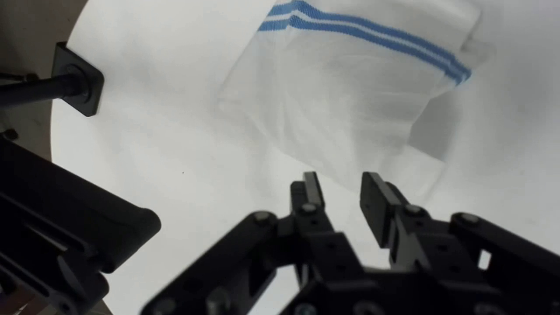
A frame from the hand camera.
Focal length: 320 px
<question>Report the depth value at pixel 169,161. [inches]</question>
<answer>Approximately 18.5 in.</answer>
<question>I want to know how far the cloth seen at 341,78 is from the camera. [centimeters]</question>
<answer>Looks like 32.7 cm.</answer>
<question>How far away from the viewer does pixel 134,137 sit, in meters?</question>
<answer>About 0.475 m from the camera.</answer>
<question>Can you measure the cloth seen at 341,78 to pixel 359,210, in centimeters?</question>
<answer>Best guess: 16.0 cm.</answer>
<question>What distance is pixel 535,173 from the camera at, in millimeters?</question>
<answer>Its depth is about 305 mm.</answer>
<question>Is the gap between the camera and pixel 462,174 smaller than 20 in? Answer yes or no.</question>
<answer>yes</answer>
